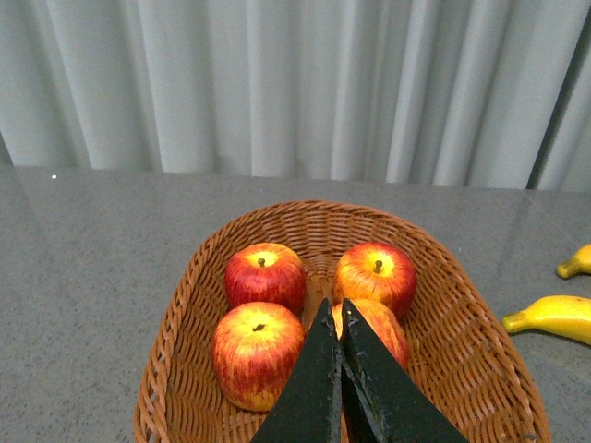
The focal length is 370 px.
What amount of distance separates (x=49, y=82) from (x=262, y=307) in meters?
0.61

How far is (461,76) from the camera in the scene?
0.56m

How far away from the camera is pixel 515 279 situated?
0.42 metres

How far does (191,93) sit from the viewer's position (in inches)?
23.59

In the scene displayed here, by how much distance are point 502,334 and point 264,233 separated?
0.24 metres

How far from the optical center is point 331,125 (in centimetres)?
62.5

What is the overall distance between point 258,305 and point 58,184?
526mm

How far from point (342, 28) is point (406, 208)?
0.28 metres

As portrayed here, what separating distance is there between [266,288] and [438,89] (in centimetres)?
47.7

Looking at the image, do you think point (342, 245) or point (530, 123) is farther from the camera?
point (530, 123)

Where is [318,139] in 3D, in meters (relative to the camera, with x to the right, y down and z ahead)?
(0.040, -0.154, 0.652)

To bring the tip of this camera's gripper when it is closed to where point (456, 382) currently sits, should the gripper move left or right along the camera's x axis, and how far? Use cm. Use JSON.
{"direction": "right", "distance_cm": 10.8}

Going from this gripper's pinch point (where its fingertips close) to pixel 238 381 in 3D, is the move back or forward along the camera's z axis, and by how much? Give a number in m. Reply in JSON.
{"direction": "forward", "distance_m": 0.135}

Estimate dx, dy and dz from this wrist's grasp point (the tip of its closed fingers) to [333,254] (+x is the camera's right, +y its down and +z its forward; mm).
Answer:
(35, 10, 320)

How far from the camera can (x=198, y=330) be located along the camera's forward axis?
0.28 metres

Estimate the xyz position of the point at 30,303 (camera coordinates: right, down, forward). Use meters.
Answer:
(-0.270, 0.078, 0.371)

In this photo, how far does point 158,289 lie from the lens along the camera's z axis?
392mm

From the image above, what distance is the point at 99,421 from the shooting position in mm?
266

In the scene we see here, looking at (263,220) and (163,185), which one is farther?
(163,185)

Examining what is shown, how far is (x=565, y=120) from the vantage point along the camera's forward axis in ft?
1.90

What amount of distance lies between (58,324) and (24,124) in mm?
461

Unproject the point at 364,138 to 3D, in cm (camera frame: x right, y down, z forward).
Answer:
(11.7, -14.9, 62.5)

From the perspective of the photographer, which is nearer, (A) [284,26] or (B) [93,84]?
(A) [284,26]

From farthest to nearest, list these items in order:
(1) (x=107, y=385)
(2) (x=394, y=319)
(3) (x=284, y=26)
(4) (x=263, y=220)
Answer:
(3) (x=284, y=26)
(4) (x=263, y=220)
(1) (x=107, y=385)
(2) (x=394, y=319)

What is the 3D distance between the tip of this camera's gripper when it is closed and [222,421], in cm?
20.0

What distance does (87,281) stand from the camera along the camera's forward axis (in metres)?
0.40

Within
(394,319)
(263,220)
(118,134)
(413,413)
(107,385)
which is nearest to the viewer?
(413,413)
